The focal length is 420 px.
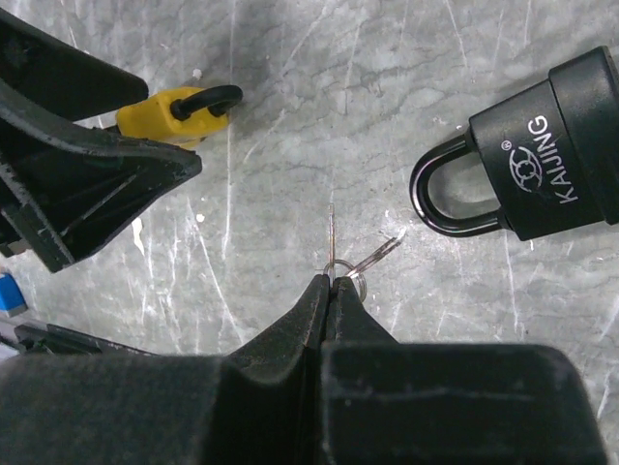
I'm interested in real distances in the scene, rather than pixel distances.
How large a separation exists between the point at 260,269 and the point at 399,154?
0.129 meters

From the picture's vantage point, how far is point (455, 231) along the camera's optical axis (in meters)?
0.177

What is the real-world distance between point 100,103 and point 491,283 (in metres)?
0.229

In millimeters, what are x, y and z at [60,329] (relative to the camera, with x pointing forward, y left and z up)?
(522, 291, -114)

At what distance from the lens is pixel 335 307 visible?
0.107 metres

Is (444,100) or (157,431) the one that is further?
(444,100)

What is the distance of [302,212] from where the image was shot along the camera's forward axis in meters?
0.244

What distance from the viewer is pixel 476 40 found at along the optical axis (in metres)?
0.160

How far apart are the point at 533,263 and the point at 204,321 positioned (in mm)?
252

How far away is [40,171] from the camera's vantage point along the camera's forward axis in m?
0.170

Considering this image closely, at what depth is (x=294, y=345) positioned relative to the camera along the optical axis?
3.27 inches

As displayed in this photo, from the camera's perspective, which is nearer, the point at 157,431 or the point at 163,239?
the point at 157,431

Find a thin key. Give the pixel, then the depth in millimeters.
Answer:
(331,232), 236 millimeters

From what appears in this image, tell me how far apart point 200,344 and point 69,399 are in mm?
341

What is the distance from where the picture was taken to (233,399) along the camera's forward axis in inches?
1.49

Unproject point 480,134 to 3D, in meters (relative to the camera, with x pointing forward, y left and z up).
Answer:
(0.149, -0.063, 0.036)

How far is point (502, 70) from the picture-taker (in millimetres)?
158

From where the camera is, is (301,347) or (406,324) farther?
(406,324)

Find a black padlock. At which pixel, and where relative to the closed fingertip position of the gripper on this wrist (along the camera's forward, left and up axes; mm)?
(558, 149), offset (-17, -74, 46)
